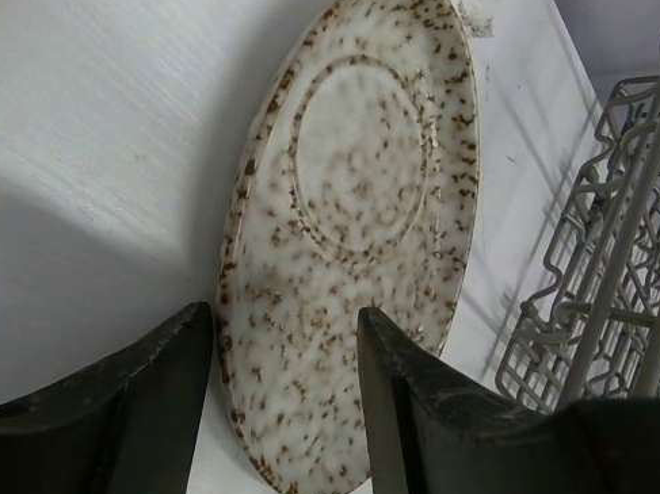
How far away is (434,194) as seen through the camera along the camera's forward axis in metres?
0.207

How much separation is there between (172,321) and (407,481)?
2.68 inches

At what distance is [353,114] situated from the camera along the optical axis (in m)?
0.175

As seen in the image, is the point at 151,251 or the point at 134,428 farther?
the point at 151,251

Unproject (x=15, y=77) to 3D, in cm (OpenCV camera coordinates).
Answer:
(-6.8, -3.7, 11.1)

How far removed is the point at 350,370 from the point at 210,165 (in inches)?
3.44

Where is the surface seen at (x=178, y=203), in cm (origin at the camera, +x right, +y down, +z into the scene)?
(-4.1, -1.2, 14.0)

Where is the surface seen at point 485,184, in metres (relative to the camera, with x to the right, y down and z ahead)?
(0.070, -0.028, 0.243)

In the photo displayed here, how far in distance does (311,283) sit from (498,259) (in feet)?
0.401

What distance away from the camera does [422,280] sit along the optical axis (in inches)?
8.27

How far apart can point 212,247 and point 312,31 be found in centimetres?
6.5

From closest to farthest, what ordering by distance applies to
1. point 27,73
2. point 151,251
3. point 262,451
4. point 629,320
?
point 27,73, point 151,251, point 262,451, point 629,320

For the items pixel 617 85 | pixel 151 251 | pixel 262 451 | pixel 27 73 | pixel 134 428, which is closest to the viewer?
pixel 134 428

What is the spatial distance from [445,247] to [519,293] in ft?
0.274

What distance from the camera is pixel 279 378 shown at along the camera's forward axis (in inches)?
6.51

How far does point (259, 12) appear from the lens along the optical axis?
0.497 ft

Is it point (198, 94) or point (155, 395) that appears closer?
point (155, 395)

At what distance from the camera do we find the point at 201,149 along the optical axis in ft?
0.471

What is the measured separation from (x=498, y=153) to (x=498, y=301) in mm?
70

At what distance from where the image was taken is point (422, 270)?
209 mm

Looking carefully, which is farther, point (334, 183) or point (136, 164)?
point (334, 183)

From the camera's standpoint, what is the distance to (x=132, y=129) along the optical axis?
0.130 m

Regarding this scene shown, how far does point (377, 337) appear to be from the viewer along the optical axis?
0.380 ft
